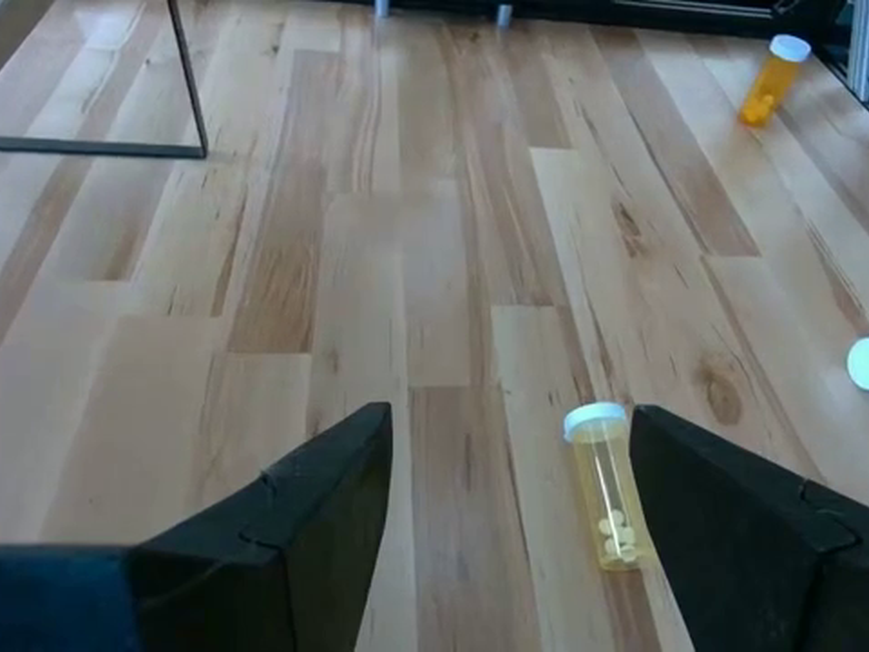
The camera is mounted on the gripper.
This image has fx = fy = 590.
<question>Counting everything to the gripper's right as seen by the camera, is the yellow bottle seen at 788,47 one of the things counted?</question>
<answer>Yes</answer>
<question>From the middle of the image, which direction, left or right, should a sideways sweep go so that it reaches the border having never met the yellow bottle seen at 788,47?</question>
<answer>Left</answer>
